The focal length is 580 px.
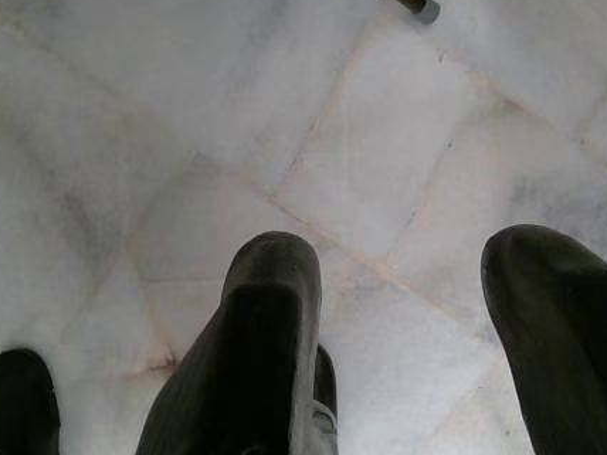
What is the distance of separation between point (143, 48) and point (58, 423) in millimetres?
432

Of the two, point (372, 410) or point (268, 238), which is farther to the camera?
point (372, 410)

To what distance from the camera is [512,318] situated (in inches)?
3.46

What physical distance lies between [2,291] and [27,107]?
21.3 cm

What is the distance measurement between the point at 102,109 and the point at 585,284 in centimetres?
66.3

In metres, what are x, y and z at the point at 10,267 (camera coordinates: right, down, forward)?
(-0.330, 0.045, 0.652)

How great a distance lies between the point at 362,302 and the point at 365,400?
107 mm

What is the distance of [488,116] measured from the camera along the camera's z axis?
0.651 metres

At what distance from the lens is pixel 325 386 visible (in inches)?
24.30

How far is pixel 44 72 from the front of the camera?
670mm

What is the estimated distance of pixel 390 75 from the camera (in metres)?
0.657

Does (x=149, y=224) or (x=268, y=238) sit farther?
(x=149, y=224)

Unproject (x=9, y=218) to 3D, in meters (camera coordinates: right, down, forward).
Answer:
(-0.334, -0.010, 0.657)

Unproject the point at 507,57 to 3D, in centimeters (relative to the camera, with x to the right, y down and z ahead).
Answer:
(23.7, -19.8, 65.6)

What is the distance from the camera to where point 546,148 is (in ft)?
2.122

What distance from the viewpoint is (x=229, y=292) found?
0.250 ft

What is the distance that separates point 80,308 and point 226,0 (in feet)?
1.281

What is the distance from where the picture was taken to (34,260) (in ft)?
2.139

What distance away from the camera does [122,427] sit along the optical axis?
63.5 cm

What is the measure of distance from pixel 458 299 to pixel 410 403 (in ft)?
0.412

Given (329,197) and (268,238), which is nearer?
(268,238)
